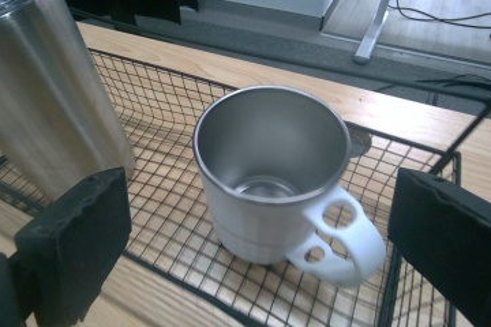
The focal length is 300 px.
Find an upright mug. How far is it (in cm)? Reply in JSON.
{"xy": [272, 169], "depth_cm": 23.8}
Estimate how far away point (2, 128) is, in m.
0.185
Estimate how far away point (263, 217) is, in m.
0.152
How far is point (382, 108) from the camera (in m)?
0.323
